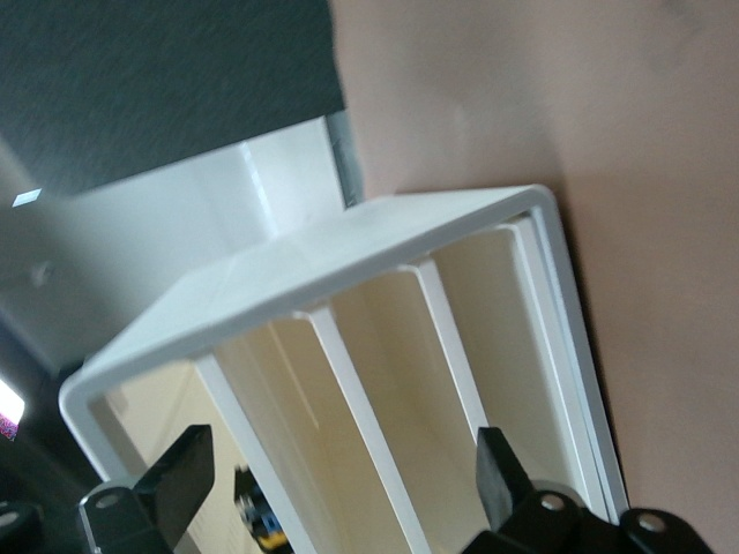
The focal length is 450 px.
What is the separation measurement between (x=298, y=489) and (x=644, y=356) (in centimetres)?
23.5

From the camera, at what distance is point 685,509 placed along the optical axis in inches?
10.59

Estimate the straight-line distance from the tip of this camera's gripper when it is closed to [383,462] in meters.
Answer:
0.124

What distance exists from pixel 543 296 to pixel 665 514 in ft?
0.660

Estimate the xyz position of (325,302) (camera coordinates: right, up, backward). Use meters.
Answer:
(-0.027, -0.012, -0.249)

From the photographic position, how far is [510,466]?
0.122 m

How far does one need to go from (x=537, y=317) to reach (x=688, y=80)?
16.4 cm

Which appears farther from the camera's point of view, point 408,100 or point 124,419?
point 408,100

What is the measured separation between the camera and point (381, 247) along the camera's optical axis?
0.254 metres

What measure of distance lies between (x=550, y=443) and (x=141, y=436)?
0.994 feet

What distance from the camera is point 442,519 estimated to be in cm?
40.4

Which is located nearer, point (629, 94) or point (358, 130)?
point (629, 94)

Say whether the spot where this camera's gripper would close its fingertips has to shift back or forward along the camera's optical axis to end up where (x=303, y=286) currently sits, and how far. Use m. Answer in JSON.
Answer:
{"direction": "forward", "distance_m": 0.075}

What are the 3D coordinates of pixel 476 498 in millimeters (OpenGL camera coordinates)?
(94, -198, -406)

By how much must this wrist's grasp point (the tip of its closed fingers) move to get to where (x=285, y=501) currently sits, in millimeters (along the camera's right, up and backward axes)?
(-41, -68, -99)

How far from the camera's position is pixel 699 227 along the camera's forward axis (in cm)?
19.2

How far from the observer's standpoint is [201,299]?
317 millimetres

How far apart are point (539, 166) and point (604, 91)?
0.233 feet

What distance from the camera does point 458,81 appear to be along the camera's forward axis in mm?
334

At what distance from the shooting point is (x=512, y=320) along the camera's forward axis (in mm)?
341

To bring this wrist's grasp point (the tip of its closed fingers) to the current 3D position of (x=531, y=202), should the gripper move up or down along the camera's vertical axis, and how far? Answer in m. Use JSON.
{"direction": "up", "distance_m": 0.109}

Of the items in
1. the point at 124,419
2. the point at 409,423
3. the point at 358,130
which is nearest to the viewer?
the point at 124,419

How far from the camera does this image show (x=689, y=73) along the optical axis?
0.172m

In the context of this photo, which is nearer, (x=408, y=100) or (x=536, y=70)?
(x=536, y=70)

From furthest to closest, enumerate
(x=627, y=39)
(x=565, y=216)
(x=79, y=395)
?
1. (x=565, y=216)
2. (x=79, y=395)
3. (x=627, y=39)

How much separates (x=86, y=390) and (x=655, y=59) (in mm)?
300

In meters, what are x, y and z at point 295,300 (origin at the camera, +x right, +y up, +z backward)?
(-0.042, -0.010, -0.239)
